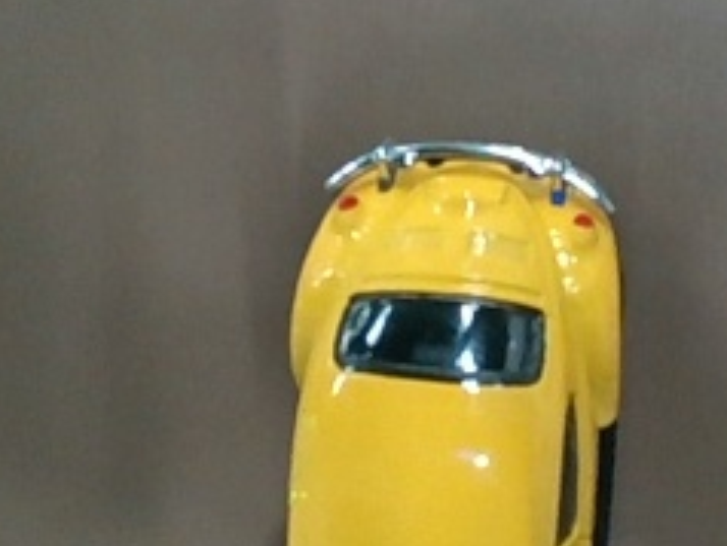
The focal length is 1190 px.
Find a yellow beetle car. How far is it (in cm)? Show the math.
Location: (456, 324)
Edge pixels: (287, 507), (601, 519)
Apparent size = sqrt((601 - 287)^2 + (519 - 507)^2) = 314 px
Physical size ≈ 4.1 cm
Depth = focal length * physical size / apparent size = 1190 * 4.1 / 314 = 15.5 cm
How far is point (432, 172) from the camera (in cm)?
15.6
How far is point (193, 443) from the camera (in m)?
0.18
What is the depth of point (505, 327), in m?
0.14
